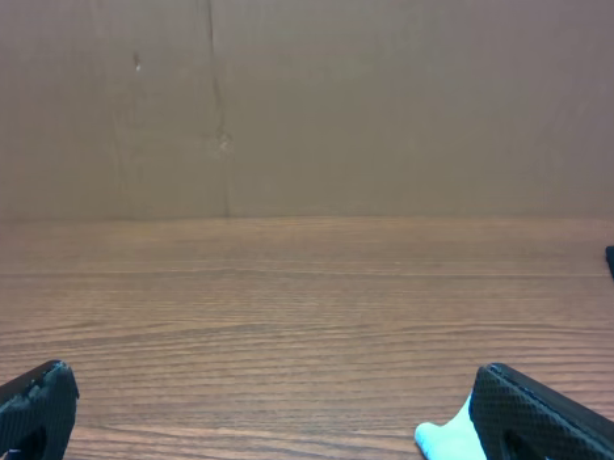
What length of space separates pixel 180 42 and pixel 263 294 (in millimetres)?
335

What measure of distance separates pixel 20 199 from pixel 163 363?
1.425 feet

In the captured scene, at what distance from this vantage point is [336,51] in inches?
21.24

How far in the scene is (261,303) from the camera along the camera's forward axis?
0.442 meters

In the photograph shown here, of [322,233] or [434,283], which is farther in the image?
[322,233]

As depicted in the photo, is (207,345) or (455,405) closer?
(455,405)

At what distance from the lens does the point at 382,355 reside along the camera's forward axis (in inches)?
14.68

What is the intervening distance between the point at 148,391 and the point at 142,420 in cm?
2.8

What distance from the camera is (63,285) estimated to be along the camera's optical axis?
1.536 ft

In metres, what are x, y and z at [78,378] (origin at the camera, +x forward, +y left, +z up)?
(0.341, 0.192, -0.124)

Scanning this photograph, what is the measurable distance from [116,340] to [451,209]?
1.592 ft

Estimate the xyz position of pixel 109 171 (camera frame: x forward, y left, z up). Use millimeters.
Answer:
(598, 288, 86)

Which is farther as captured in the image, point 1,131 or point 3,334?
point 1,131

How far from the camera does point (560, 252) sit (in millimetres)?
543

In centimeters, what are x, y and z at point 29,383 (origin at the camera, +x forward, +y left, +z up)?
(7.5, 5.2, -2.9)

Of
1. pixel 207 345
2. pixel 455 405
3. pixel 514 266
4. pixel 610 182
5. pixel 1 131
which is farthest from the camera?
pixel 610 182

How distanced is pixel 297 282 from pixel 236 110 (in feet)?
0.824

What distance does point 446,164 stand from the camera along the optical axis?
2.002 ft

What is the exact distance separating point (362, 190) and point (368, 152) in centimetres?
5.7

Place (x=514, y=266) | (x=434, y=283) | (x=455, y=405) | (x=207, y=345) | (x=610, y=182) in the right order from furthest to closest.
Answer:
(x=610, y=182) > (x=514, y=266) > (x=434, y=283) > (x=207, y=345) > (x=455, y=405)

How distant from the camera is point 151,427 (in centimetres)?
29.9

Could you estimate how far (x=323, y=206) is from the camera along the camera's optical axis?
63.4 centimetres

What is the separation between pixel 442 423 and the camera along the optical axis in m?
0.309
